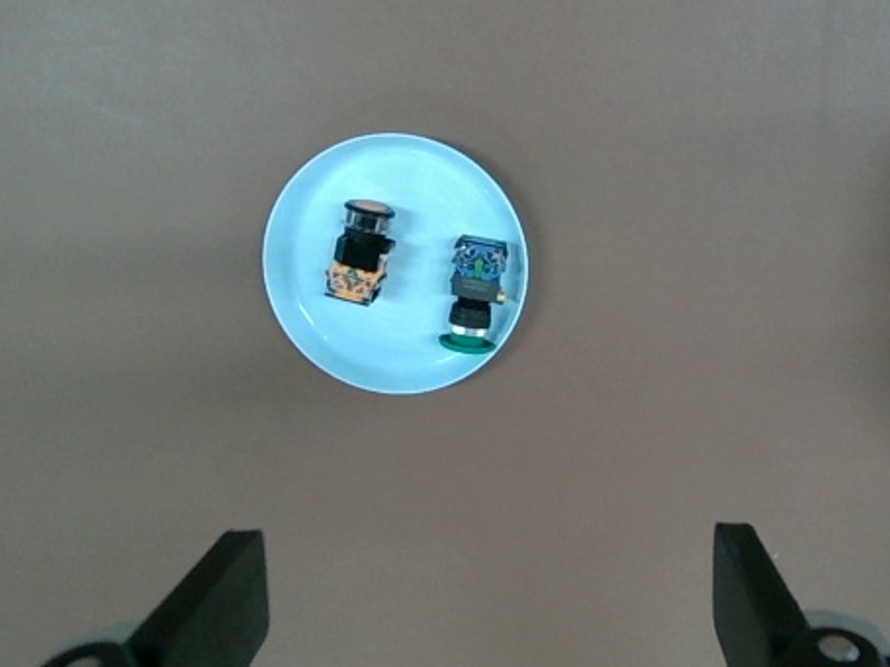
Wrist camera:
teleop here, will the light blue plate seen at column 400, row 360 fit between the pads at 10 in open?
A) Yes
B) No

A)

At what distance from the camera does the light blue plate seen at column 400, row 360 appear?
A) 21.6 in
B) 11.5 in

A)

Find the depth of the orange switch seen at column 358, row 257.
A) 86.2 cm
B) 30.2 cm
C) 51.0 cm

C)

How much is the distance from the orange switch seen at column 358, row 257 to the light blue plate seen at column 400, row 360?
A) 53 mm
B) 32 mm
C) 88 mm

C)

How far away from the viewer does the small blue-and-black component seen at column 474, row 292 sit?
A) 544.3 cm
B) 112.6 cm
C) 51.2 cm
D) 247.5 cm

C)

